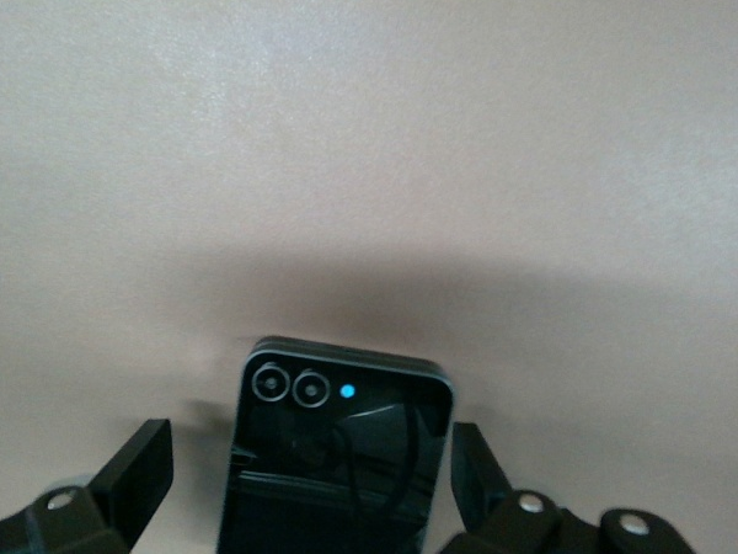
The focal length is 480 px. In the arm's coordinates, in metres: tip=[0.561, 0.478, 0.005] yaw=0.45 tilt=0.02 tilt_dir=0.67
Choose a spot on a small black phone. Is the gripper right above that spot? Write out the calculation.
Small black phone: pixel (337, 454)
Going straight down, the gripper lands at: (316, 433)
Error right in the image ≈ 0.006 m
Error up in the image ≈ -0.003 m
Image right, in the arm's axes = (cos(yaw), sin(yaw)) = (cos(0.45), sin(0.45)) = (0.900, 0.435)
Image up, in the arm's axes = (-sin(yaw), cos(yaw)) = (-0.435, 0.900)
Move = error right * image right + error up * image up = 0.006 * (0.900, 0.435) + (-0.003) * (-0.435, 0.900) = (0.007, 0.000) m
Goal = tip + move = (0.561, 0.478) + (0.007, 0.000) = (0.568, 0.478) m
Distance to move = sqrt(0.007^2 + 0.000^2) = 0.007 m
Lined up (within 0.02 m)? 0.007 < 0.02, so yes
